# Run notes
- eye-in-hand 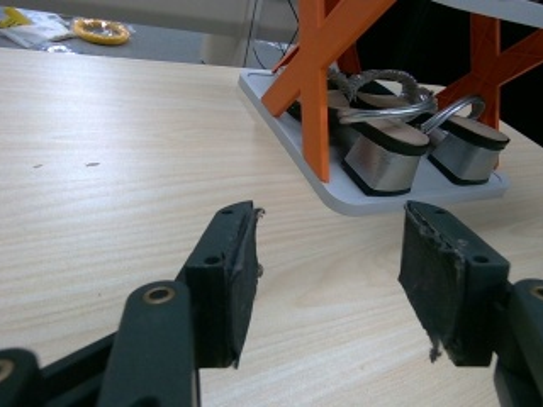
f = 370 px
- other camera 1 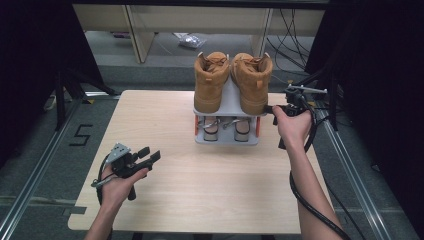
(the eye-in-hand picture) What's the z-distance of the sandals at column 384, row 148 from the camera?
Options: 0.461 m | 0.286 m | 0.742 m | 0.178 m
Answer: 0.286 m
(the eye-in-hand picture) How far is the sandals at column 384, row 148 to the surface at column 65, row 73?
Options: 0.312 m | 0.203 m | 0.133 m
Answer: 0.312 m
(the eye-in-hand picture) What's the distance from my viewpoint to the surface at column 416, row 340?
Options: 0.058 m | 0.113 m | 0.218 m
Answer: 0.218 m
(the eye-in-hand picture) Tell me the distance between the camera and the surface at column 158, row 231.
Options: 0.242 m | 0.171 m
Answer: 0.242 m
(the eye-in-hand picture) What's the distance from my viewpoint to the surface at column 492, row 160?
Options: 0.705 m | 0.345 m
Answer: 0.345 m
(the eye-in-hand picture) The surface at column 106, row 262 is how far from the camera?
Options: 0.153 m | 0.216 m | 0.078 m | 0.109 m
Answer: 0.216 m
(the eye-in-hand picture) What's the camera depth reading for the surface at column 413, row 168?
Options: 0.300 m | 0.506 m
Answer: 0.300 m
